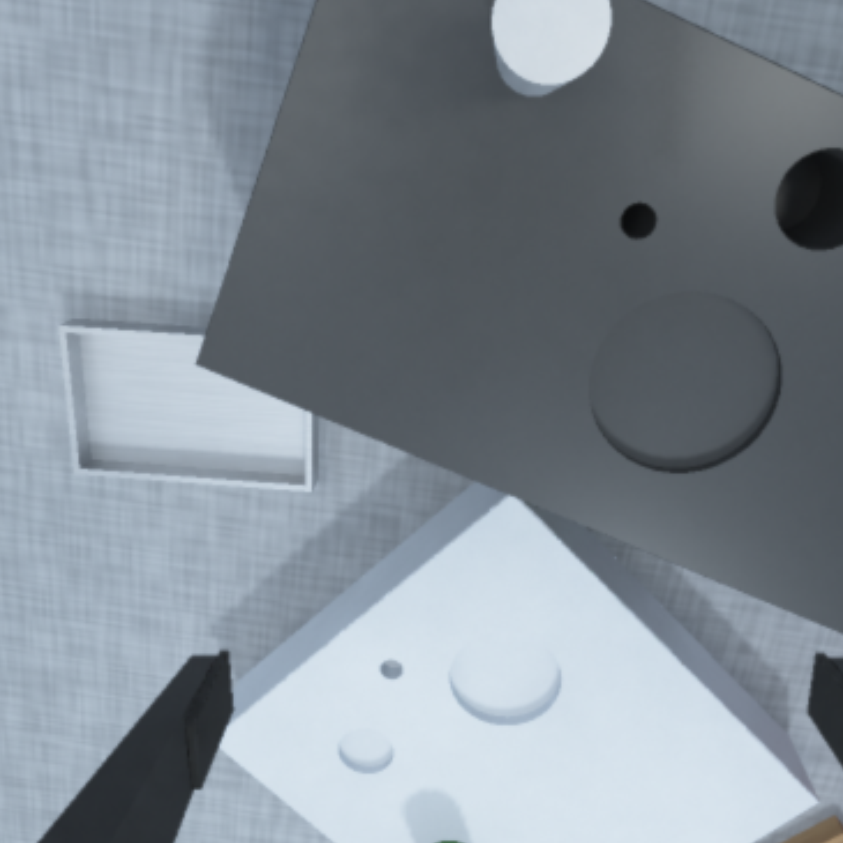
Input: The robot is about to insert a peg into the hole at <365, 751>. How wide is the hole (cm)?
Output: 1.9
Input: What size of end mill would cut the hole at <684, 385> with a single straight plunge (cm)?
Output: 4.3
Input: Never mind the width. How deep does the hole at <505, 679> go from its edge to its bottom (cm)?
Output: 0.4
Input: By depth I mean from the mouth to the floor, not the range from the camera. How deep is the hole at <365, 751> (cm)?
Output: 0.4
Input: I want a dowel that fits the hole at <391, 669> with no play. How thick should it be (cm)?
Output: 0.8
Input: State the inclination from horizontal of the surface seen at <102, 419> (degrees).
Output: 0
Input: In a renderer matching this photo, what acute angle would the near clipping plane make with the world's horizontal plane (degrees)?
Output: 20
